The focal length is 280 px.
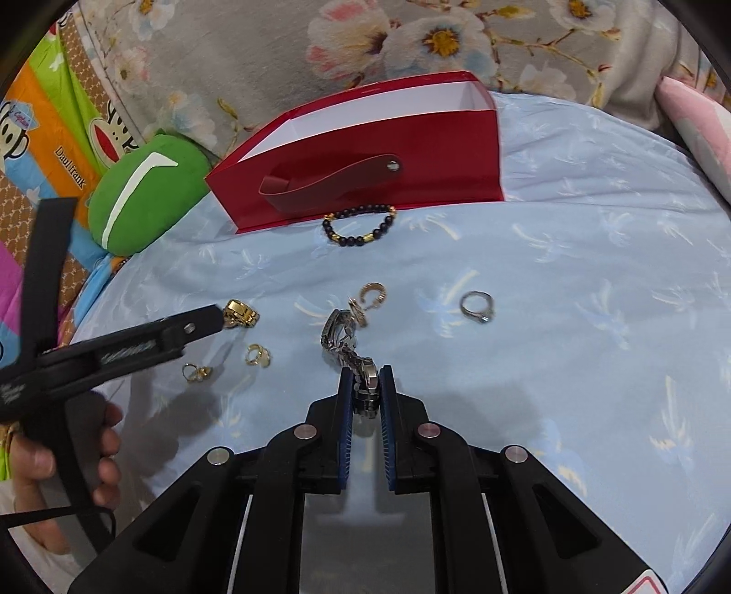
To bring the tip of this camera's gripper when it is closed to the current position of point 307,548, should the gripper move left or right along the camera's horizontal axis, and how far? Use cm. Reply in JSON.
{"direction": "left", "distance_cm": 2.9}

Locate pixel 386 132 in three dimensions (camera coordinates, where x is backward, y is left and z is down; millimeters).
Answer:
(-202, -16, -144)

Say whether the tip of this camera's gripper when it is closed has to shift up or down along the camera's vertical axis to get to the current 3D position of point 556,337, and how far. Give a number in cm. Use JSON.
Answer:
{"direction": "up", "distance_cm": 1.9}

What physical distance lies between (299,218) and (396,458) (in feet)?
0.948

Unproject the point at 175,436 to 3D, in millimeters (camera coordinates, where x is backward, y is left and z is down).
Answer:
(-153, 137, 92)

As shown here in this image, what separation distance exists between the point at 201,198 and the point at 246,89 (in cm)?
27.6

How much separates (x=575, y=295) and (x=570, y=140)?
0.317m

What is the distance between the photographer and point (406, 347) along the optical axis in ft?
0.518

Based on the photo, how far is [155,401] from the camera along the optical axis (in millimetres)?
179

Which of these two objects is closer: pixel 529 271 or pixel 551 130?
pixel 529 271

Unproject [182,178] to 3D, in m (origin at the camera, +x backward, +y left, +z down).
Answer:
(-0.509, 0.432, -0.299)

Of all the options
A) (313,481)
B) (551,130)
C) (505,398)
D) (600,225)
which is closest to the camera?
(313,481)

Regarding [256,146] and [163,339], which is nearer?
[163,339]

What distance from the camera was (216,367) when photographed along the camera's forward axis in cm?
18.6

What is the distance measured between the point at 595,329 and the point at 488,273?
0.081 m

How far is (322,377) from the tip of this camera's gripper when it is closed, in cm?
4.0

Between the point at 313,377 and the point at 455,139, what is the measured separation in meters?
0.208

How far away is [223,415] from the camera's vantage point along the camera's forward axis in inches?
6.17

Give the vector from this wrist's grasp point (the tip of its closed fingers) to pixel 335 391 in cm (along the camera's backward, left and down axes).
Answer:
(-2.1, 1.9, 1.0)

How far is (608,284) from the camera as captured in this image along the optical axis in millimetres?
140

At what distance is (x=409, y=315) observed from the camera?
0.172 metres

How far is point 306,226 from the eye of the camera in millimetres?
268

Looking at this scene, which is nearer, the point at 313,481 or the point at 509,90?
the point at 313,481

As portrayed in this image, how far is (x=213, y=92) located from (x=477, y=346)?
2.283 feet

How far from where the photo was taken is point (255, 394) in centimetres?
16.2

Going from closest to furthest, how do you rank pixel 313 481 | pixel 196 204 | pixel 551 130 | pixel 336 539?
pixel 313 481 → pixel 336 539 → pixel 551 130 → pixel 196 204

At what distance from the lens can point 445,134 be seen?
192mm
